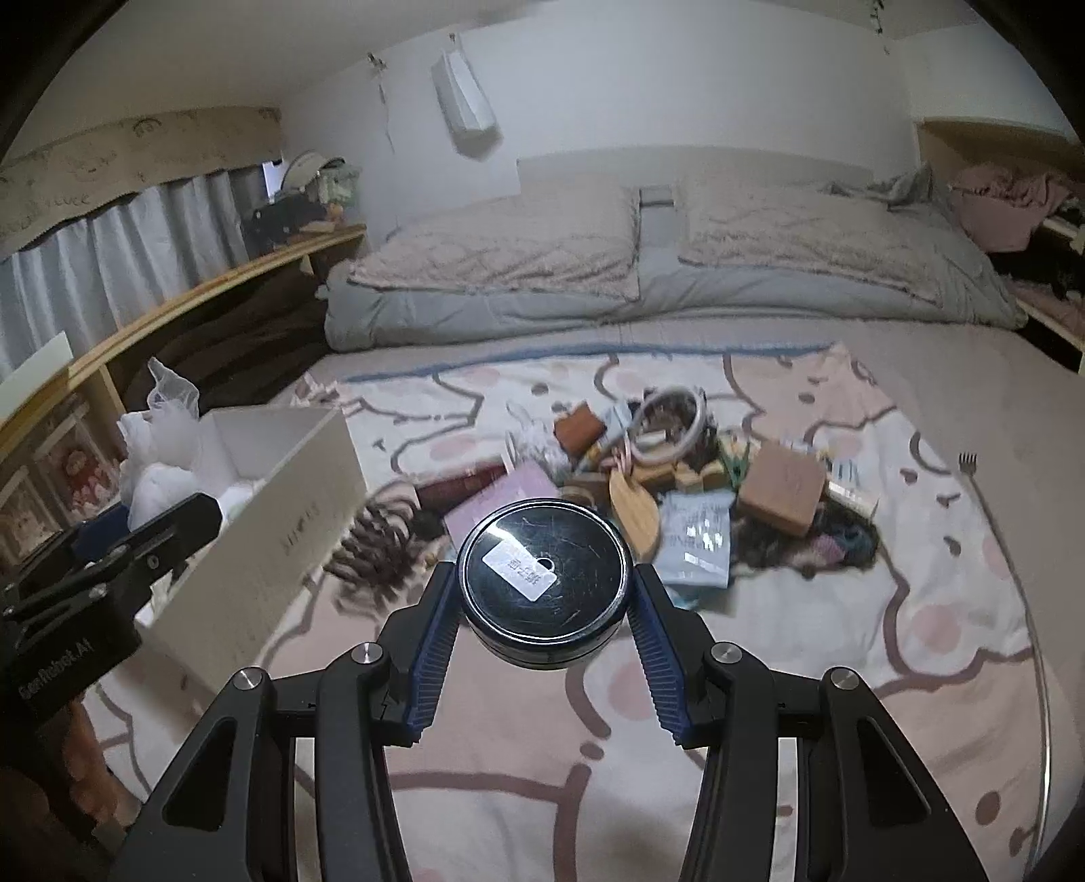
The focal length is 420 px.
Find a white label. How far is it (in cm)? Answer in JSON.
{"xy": [543, 577], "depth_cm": 10.8}
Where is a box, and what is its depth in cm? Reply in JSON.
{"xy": [292, 496], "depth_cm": 33.7}
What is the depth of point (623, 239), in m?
0.843
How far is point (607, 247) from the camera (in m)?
0.823
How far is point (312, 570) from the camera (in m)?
0.361
